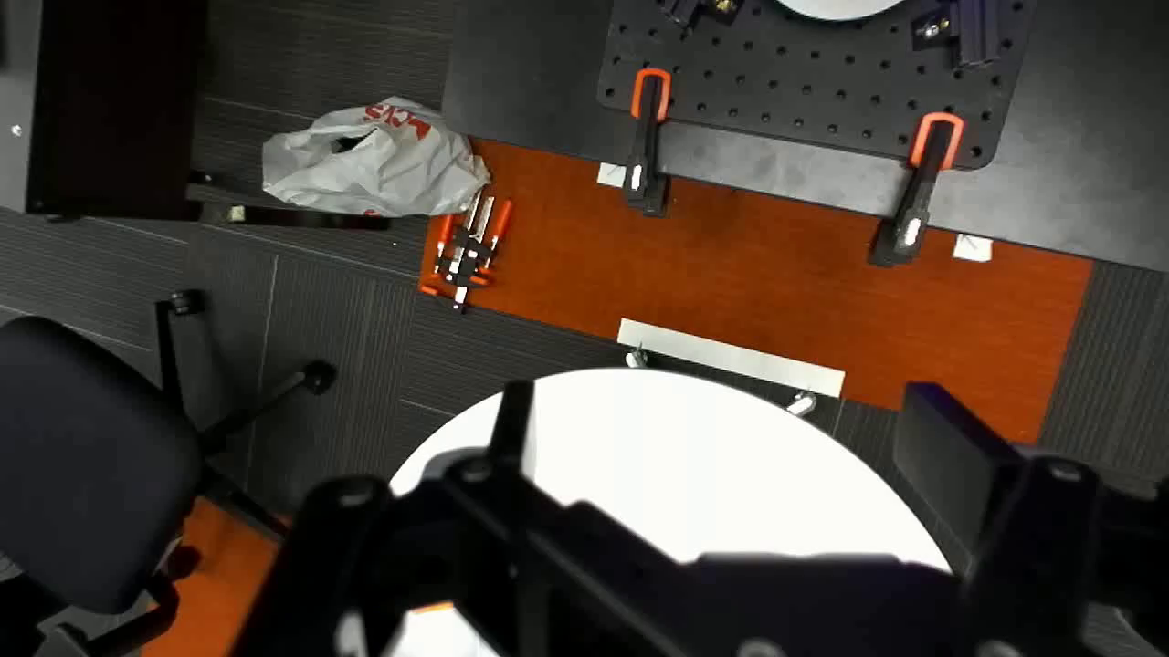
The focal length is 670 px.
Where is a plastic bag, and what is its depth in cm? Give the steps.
Location: (379, 161)
Edges: (263, 159), (472, 154)
Size in pixels = sqrt((472 - 263)^2 + (159 - 154)^2) = 209 px
Actual size: about 38.5 cm
Depth = focal length * actual size / size in pixels = 670 * 38.5 / 209 = 123.4 cm
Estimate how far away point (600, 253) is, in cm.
139.4
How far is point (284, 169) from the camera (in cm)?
124.1
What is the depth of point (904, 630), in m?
0.082
